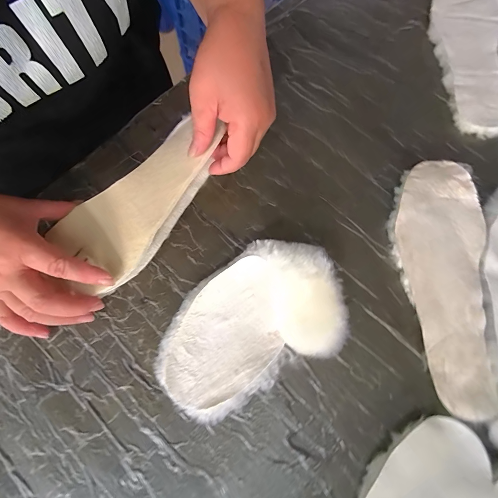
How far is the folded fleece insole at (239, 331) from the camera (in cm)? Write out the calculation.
Opposite edges: (156, 376), (337, 275)
Real size ≈ 19.1 cm
Size in pixels = √((337 - 156)² + (376 - 275)²) = 207 px
Focal length ≈ 290 px
Depth = focal length × real size / size in pixels = 290 × 19.1 / 207 = 26.8 cm
